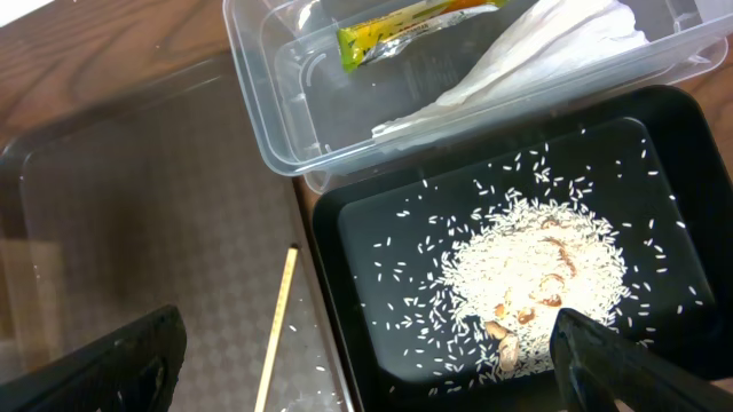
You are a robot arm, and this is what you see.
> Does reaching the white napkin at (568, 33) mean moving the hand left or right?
The white napkin at (568, 33)? right.
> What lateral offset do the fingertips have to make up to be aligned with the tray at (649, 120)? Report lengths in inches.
Close to 8.3 in right.
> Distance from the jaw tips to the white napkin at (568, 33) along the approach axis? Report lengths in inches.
9.1 in from the fingertips.
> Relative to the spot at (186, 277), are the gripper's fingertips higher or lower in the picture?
The gripper's fingertips are lower in the picture.
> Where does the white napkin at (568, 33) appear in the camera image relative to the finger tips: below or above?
The white napkin at (568, 33) appears above the finger tips in the camera image.
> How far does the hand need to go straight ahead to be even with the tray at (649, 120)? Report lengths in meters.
0.202 m in the pointing direction.
